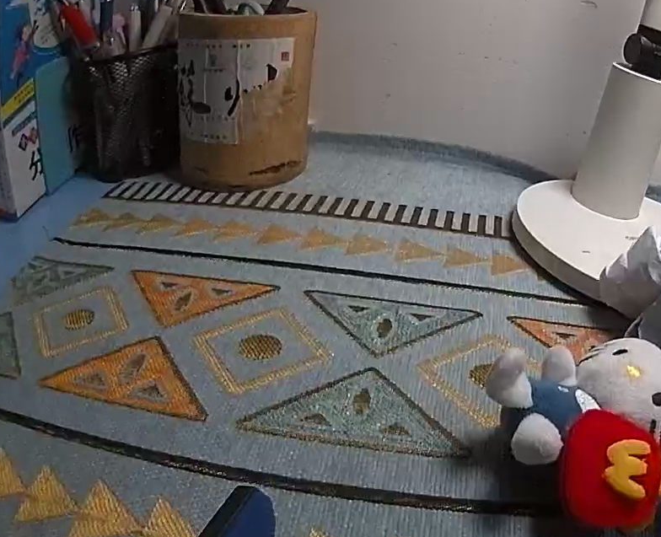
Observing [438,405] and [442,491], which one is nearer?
[442,491]

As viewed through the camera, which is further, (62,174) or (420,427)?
(62,174)

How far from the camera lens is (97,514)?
0.497ft

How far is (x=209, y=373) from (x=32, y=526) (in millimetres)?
97

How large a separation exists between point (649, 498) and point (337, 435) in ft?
0.36

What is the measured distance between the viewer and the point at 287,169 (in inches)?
14.24

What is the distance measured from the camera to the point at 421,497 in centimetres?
15.8

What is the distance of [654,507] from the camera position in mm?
124

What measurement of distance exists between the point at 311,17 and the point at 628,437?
0.30 meters

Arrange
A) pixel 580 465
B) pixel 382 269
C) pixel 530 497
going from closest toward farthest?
pixel 580 465 → pixel 530 497 → pixel 382 269

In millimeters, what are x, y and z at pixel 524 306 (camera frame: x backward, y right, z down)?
(-248, 98, 18)

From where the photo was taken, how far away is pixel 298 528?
5.87 inches

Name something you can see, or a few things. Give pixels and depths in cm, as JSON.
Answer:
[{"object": "pen holder", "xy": [246, 95], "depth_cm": 31.8}, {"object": "white cat plush", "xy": [626, 382], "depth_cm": 15.2}]

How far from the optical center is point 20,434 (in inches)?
7.04

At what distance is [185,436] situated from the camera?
0.594 ft

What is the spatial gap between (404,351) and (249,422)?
0.07m

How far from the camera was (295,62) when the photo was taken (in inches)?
12.73

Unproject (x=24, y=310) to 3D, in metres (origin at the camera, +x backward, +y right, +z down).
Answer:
(-0.247, -0.169, 0.015)
